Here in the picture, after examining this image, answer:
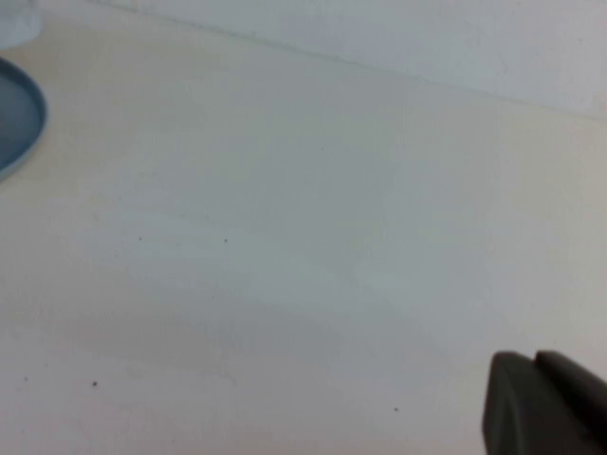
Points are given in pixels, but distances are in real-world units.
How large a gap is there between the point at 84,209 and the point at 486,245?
0.849 ft

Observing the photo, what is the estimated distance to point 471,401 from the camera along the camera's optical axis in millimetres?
298

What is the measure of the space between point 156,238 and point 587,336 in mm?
266

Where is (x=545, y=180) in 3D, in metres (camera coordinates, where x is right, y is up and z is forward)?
(0.203, 0.049, 0.481)

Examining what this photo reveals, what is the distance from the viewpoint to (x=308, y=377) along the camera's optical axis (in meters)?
0.282

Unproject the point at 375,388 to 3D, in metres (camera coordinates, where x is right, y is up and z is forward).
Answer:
(0.037, -0.074, 0.288)

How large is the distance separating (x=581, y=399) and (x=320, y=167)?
327 mm

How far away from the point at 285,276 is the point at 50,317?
0.401ft

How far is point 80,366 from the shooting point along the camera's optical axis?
255 millimetres

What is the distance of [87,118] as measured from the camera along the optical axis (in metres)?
0.381

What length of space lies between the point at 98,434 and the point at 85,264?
9.3 centimetres

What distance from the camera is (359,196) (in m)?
0.399

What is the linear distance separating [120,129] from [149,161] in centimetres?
3.6

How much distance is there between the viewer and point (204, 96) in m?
0.437

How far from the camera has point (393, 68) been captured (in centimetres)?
54.9

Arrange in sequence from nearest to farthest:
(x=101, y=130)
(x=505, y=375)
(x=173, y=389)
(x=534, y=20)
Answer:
(x=505, y=375) → (x=173, y=389) → (x=101, y=130) → (x=534, y=20)

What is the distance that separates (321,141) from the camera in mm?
436

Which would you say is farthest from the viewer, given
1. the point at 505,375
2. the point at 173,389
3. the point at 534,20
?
the point at 534,20

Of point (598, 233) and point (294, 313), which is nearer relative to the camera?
point (294, 313)

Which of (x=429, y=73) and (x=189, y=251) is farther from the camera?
(x=429, y=73)

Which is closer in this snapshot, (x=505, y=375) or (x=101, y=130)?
(x=505, y=375)

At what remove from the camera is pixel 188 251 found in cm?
32.1

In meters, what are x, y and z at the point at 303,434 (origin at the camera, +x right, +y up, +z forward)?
(0.001, -0.088, 0.260)
